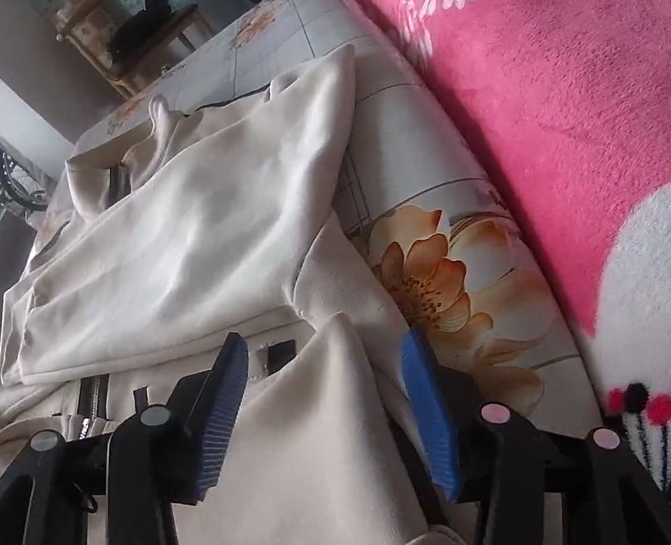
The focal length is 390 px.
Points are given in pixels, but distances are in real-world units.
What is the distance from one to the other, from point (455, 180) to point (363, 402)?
112mm

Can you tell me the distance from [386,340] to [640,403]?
4.00 inches

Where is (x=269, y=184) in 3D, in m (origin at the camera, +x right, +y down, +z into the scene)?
(-0.041, -0.055, 0.240)

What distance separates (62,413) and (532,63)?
1.374 feet

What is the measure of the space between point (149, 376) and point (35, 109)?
176.2 cm

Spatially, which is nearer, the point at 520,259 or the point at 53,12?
the point at 520,259

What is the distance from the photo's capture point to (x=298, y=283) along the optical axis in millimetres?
175

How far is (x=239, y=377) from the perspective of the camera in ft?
0.361

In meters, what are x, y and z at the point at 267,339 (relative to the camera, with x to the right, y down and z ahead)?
(-0.035, 0.035, 0.199)

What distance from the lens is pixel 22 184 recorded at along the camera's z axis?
1655 millimetres

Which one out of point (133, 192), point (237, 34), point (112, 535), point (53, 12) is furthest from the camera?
point (53, 12)

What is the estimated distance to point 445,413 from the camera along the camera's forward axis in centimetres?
7.9

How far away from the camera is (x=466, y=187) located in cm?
17.9

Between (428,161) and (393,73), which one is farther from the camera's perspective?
(393,73)

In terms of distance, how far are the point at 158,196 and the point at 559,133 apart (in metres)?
0.285

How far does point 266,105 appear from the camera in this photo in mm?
276

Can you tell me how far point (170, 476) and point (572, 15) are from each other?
11.21 inches

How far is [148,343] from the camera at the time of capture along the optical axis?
0.224m

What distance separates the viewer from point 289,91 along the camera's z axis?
10.51 inches

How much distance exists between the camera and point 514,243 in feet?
0.522

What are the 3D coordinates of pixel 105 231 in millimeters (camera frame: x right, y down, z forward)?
(-215, -35, 322)

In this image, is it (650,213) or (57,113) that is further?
(57,113)

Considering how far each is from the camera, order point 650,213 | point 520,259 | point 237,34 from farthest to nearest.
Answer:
point 237,34, point 520,259, point 650,213
